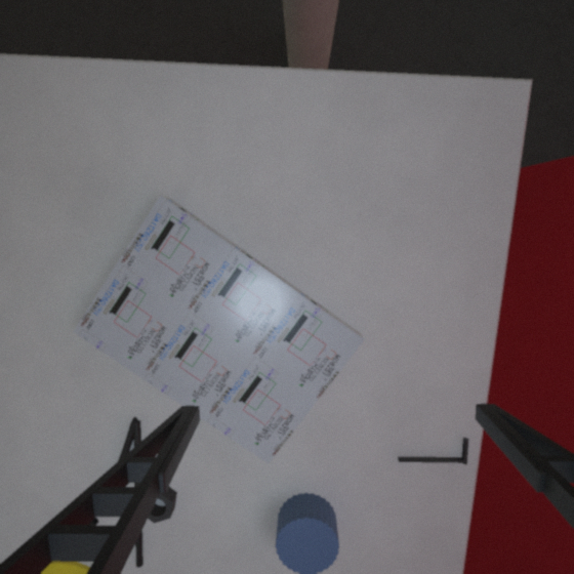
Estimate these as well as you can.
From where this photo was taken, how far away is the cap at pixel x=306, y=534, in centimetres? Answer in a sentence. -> The camera sees the cap at pixel x=306, y=534 at a depth of 33 cm.
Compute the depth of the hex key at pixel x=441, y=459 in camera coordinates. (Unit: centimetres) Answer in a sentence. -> The estimated depth of the hex key at pixel x=441, y=459 from the camera is 35 cm.
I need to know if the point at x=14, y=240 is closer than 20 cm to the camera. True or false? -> false
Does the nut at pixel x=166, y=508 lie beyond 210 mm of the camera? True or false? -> true
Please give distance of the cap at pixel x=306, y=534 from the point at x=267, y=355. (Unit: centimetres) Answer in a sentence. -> Measured in 3D, the distance from the cap at pixel x=306, y=534 to the point at x=267, y=355 is 14 cm.
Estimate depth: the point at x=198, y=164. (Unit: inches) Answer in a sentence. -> The z-distance from the camera to the point at x=198, y=164 is 13 in.
